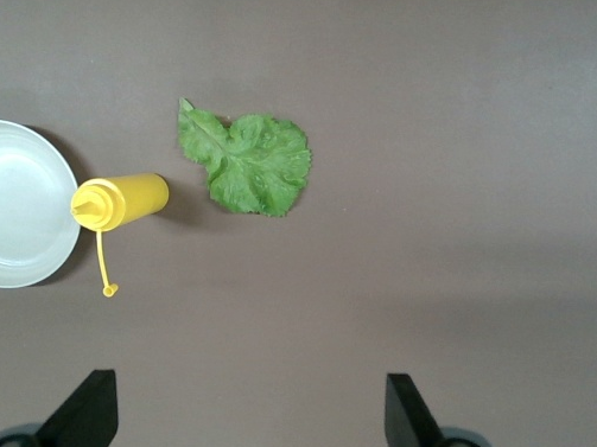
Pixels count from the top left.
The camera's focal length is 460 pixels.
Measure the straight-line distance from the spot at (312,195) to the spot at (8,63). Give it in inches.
15.2 in.
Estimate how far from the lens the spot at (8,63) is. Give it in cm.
51.9 cm.
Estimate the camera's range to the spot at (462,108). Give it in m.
0.510 m.
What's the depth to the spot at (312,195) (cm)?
53.1 cm.
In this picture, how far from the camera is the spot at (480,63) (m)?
0.502 m.
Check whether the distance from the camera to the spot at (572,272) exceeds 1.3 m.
No.
